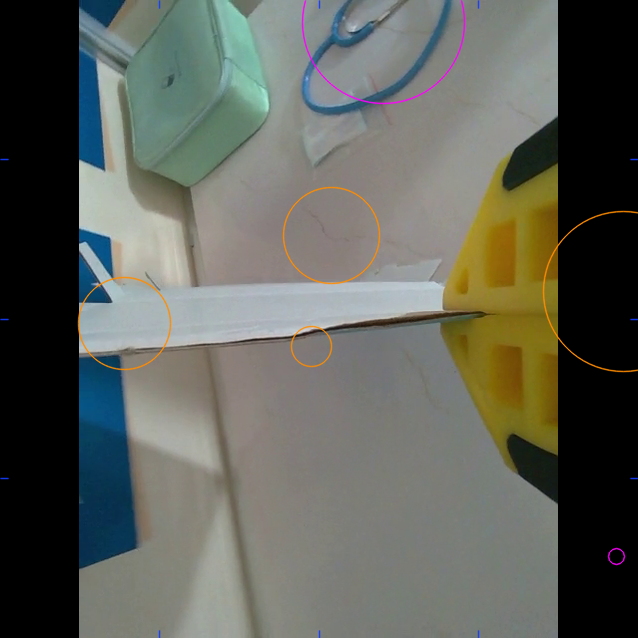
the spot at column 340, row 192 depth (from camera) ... 500 mm
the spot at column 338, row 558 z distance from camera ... 436 mm
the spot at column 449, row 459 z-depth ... 381 mm
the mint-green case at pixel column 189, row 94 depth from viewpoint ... 577 mm
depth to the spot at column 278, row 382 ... 520 mm
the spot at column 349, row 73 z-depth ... 516 mm
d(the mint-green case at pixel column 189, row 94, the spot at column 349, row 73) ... 241 mm
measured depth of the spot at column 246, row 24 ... 647 mm
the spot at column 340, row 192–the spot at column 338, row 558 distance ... 434 mm
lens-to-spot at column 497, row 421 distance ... 67 mm
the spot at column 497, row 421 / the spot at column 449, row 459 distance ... 350 mm
